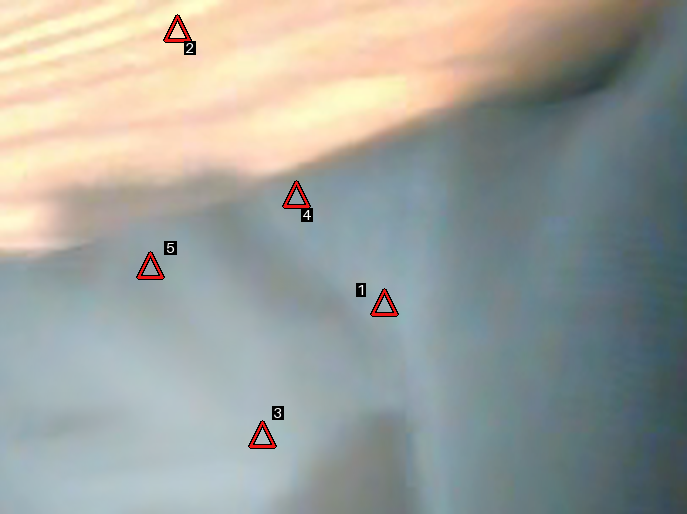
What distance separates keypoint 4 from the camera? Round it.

29 centimetres

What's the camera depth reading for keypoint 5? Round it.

32 centimetres

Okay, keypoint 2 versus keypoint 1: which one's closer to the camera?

keypoint 1

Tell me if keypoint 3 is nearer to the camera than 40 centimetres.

yes

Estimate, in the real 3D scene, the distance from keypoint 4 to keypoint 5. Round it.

5 centimetres

